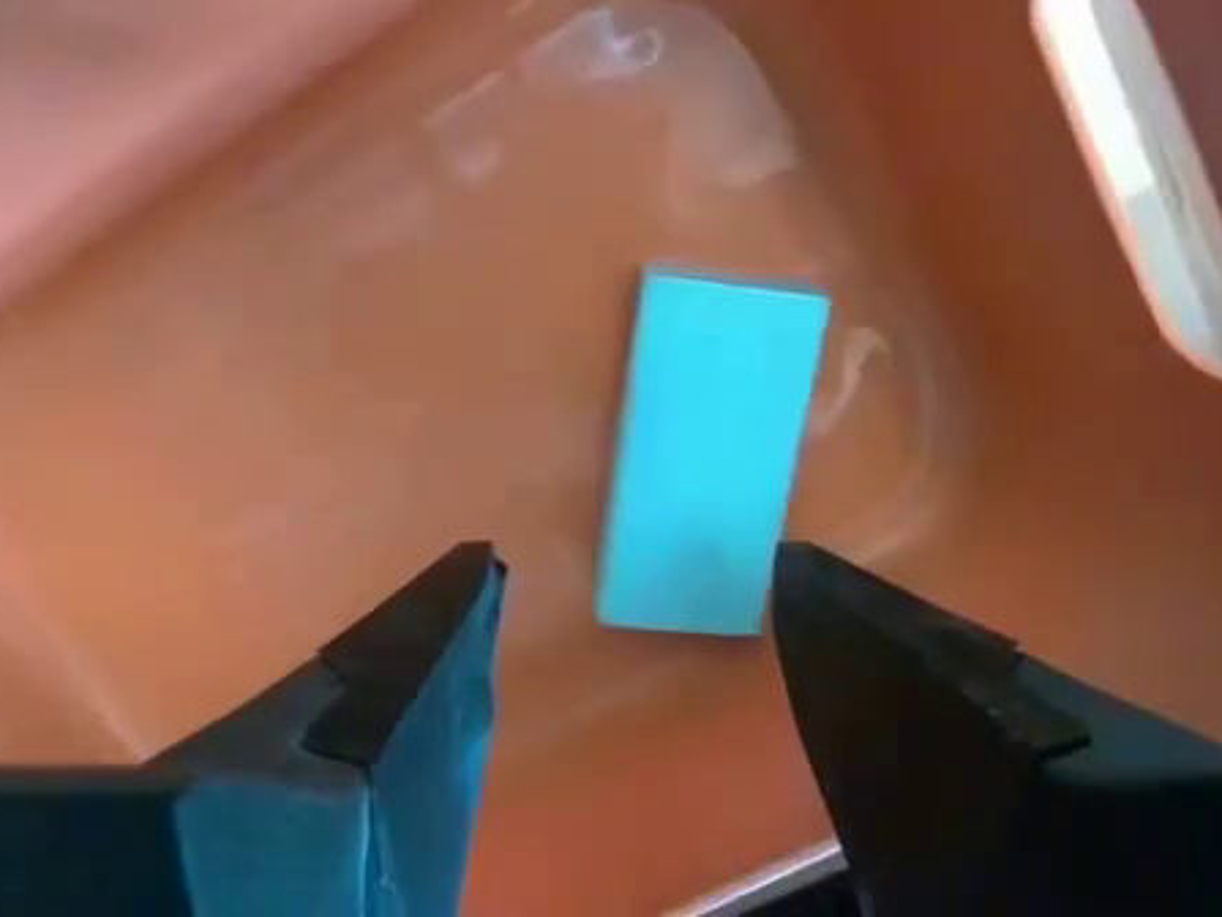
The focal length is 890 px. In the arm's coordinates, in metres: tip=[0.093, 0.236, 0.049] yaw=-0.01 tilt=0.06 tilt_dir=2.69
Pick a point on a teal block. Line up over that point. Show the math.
Teal block: at (713, 489)
Where the gripper would land: (637, 456)
Offset right in the image ~ 0.013 m
Offset up in the image ~ -0.006 m
Image right, in the arm's axes = (cos(yaw), sin(yaw)) = (cos(-0.01), sin(-0.01)) = (1.000, -0.010)
Image up, in the arm's axes = (-sin(yaw), cos(yaw)) = (0.010, 1.000)
Move = offset right * image right + offset up * image up = 0.013 * (1.000, -0.010) + (-0.006) * (0.010, 1.000) = (0.013, -0.006) m
Target = tip + move = (0.093, 0.236) + (0.013, -0.006) = (0.106, 0.230) m
Distance to move = sqrt(0.013**2 + (-0.006)**2) = 0.014 m
Lined up already (within 0.02 m)? 0.014 < 0.02, so yes
